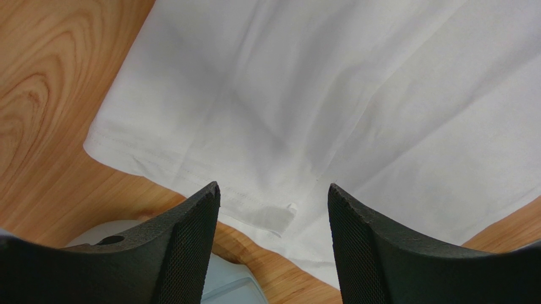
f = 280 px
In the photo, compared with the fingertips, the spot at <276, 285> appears lower.
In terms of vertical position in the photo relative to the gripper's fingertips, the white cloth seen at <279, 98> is further up.
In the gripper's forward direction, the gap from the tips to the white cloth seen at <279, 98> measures 7 cm.
